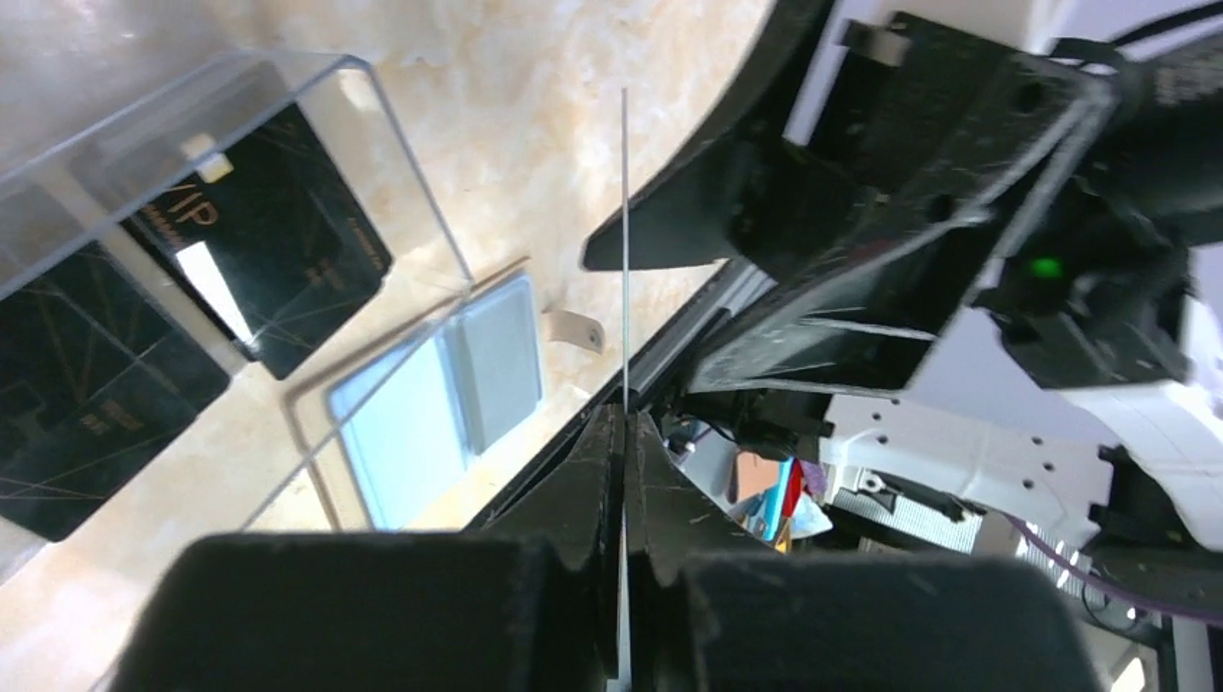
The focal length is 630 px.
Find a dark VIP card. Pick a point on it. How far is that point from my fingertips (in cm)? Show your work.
Where the fingertips would meet: pixel (621, 427), depth ≈ 14.9 cm
Dark VIP card: pixel (261, 237), depth ≈ 20.4 cm
Forward = object depth - fingertip depth = 20.4 - 14.9 = 5.5 cm
Right of the fingertips ≈ -11.9 cm
Down from the fingertips ≈ -5.5 cm
Total distance = sqrt(forward^2 + right^2 + down^2) = sqrt(5.5^2 + (-11.9)^2 + (-5.5)^2) = 14.2 cm
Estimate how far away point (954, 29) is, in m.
0.18
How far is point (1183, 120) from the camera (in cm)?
19.4
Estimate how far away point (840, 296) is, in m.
0.18
